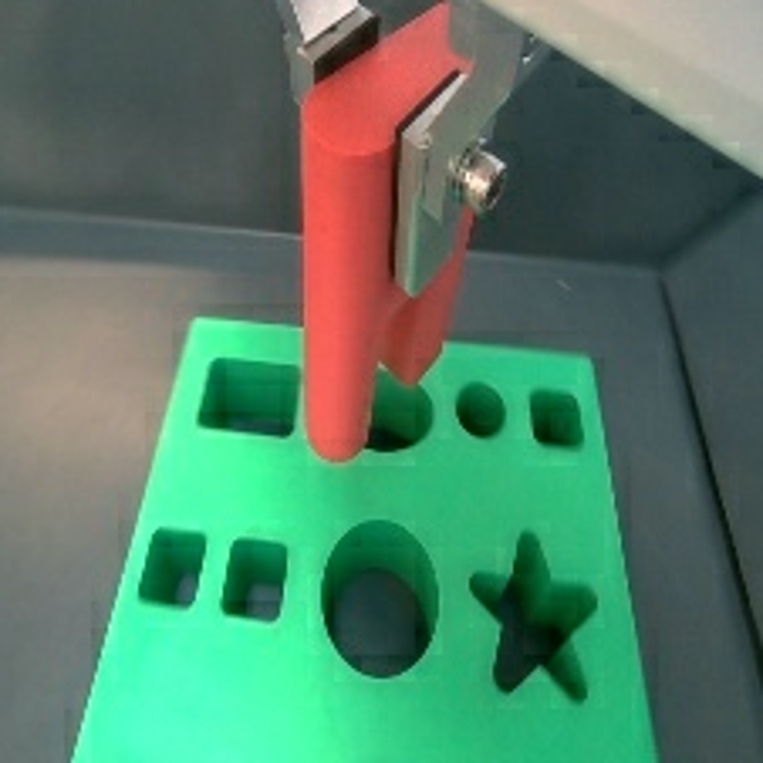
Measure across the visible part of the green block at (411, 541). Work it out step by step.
True size ≈ 22.9 cm
Edges: (133, 541), (619, 541)
Size in pixels = 619 - 133 = 486 px
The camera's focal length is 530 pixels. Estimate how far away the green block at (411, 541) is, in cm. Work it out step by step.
Distance = focal length · true size / size in pixels = 530 · 22.9 / 486 = 25.0 cm
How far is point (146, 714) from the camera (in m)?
0.214
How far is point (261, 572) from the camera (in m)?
0.269
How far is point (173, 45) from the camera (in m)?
0.349
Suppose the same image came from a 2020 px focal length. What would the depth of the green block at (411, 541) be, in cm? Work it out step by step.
Distance = focal length · true size / size in pixels = 2020 · 22.9 / 486 = 95.2 cm
